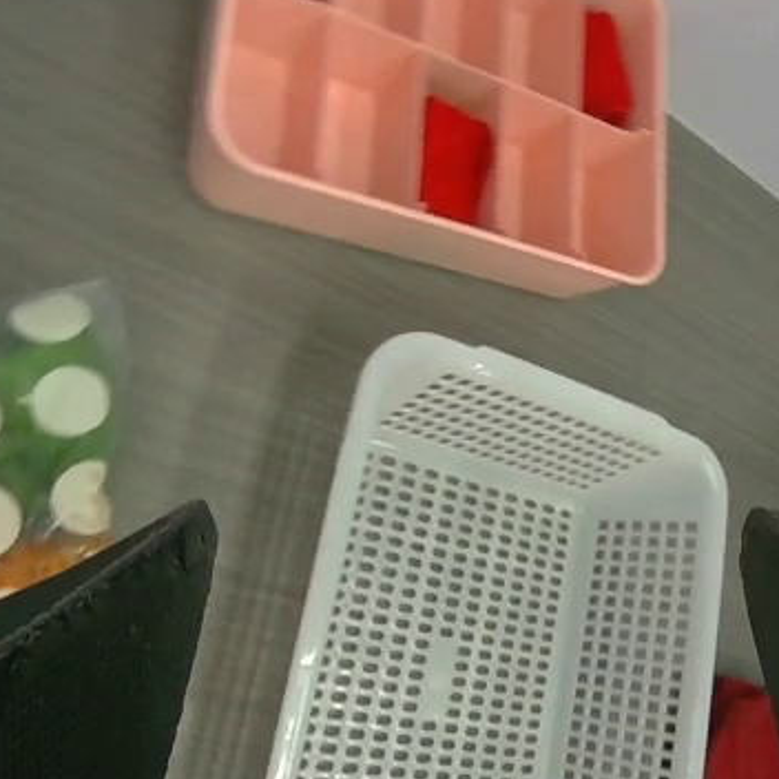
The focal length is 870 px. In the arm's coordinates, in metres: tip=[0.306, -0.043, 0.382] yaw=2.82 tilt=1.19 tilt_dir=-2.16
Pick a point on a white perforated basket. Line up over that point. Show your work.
White perforated basket: pixel (492, 742)
Going straight down, the gripper lands at: (100, 589)
Gap right in the picture: about 0.241 m
Gap up in the picture: about -0.090 m
Picture right, in the arm's axes = (cos(yaw), sin(yaw)) = (cos(2.82), sin(2.82)) = (-0.949, 0.316)
Picture up, in the arm's axes = (-sin(yaw), cos(yaw)) = (-0.316, -0.949)
Move = gap right * picture right + gap up * picture up = 0.241 * (-0.949, 0.316) + (-0.090) * (-0.316, -0.949) = (-0.200, 0.162) m
New position = tip + move = (0.306, -0.043) + (-0.200, 0.162) = (0.106, 0.119) m
Length of the move = sqrt((-0.200)^2 + 0.162^2) = 0.257 m
Already lined up (within 0.02 m)? 0.257 >= 0.02, so no
